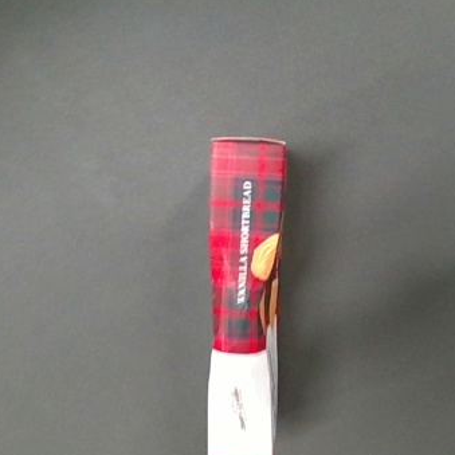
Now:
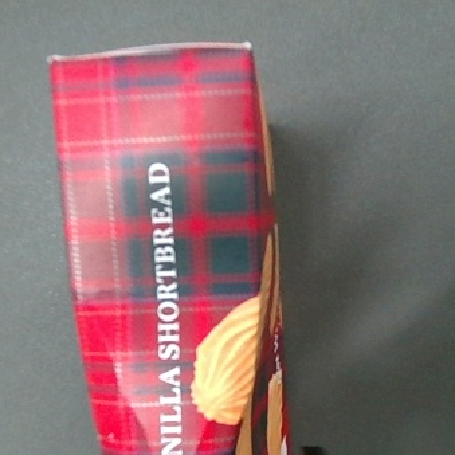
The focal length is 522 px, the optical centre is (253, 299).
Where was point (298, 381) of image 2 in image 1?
[285, 289]
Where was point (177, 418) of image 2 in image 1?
[245, 274]
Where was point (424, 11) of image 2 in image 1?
[371, 99]
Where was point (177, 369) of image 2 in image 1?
[246, 257]
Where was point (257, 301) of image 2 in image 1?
[277, 235]
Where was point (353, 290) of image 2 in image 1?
[319, 242]
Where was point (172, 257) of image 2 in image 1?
[248, 216]
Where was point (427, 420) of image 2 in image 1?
[352, 316]
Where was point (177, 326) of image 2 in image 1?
[248, 241]
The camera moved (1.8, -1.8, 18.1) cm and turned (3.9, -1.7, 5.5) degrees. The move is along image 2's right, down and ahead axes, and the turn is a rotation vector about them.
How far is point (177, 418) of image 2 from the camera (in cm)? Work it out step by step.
Match in image 1: (245, 274)
Lens distortion: small
With the camera's turn undone = (245, 274) rotated by (-3.9, 1.7, -5.5) degrees = (260, 310)
Parallax in y = 310 - 418 = -108 px
Pixels from centre = 310 - 299 = 11 px
Depth = (focal length * move down - pixels from centre * move ahead) / parallax = (522 * (-1.8) - 11 * 18.1) / (-108) = (-939.6 - 199.1) / (-108) = -1138.7 / (-108) = 10.5 cm
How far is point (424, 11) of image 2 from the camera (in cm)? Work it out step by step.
Match in image 1: (371, 99)
Lens distortion: small
With the camera's turn undone = (371, 99) rotated by (-3.9, 1.7, -5.5) degrees = (367, 127)
Parallax in y = 127 - 11 = 116 px
Pixels from centre = 127 - 299 = -172 px
Depth = (focal length * move down - pixels from centre * move ahead) / parallax = (522 * (-1.8) - (-172) * 18.1) / 116 = (-939.6 - (-3113.2)) / 116 = 2173.6 / 116 = 18.7 cm
